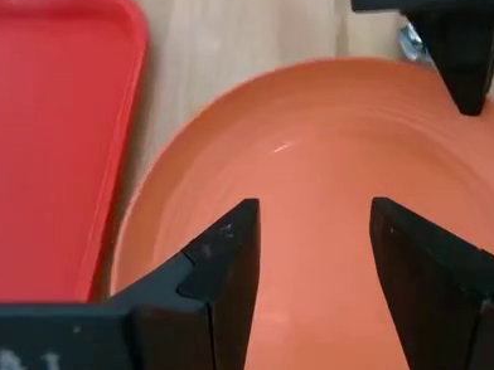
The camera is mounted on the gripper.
Question: Would a 16 cm advance of the TCP along its approach vector fall short of the tray at [6, 63]?
A. No
B. Yes
Answer: B

Question: Which direction and how far sideways to align the fingertips with the plate at [338, 132]?
A. 3.2 cm to the left
B. 3.2 cm to the right
Answer: B

Question: Shift the hand to face the tray at [6, 63]: how much over and up or down?
A. 23.8 cm to the left, 0.9 cm up
B. 23.8 cm to the right, 0.9 cm up
Answer: A

Question: depth of the plate at [338, 132]
A. 28.7 cm
B. 75.7 cm
C. 123.0 cm
D. 46.6 cm
Answer: A

